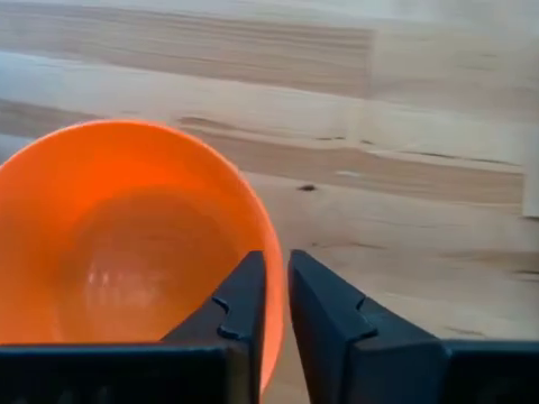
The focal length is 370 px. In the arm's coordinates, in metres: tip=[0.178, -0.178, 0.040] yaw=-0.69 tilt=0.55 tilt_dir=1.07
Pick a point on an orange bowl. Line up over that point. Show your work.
Orange bowl: at (103, 258)
Where the gripper would land: (284, 270)
Error right in the image ~ -0.072 m
Error up in the image ~ 0.004 m
Image right, in the arm's axes = (cos(yaw), sin(yaw)) = (cos(-0.69), sin(-0.69)) = (0.771, -0.637)
Image up, in the arm's axes = (-sin(yaw), cos(yaw)) = (0.637, 0.771)
Move = error right * image right + error up * image up = -0.072 * (0.771, -0.637) + 0.004 * (0.637, 0.771) = (-0.053, 0.049) m
Target = tip + move = (0.178, -0.178) + (-0.053, 0.049) = (0.125, -0.129) m
Distance to move = sqrt((-0.053)**2 + 0.049**2) = 0.072 m
Already lined up (within 0.02 m)? 0.072 >= 0.02, so no
